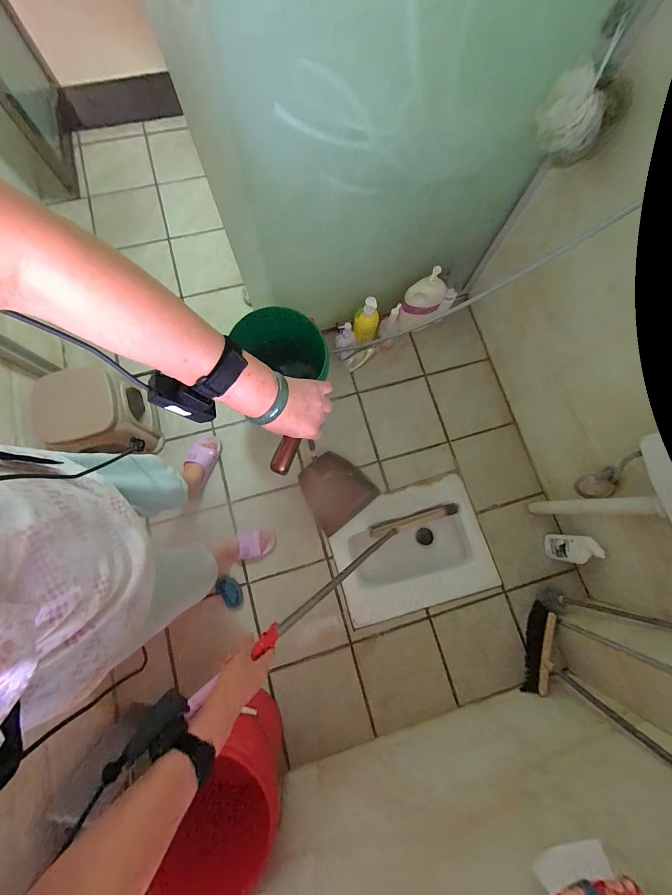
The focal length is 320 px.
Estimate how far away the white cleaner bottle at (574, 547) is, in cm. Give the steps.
Edges: (544, 548), (605, 552)
Actual span ≈ 21.7 cm
Span in the image = √((605 − 544)² + (552 − 548)²) = 61 px
Depth = focal length × actual span ÷ span in the image = 320 × 21.7 ÷ 61 = 113.8 cm
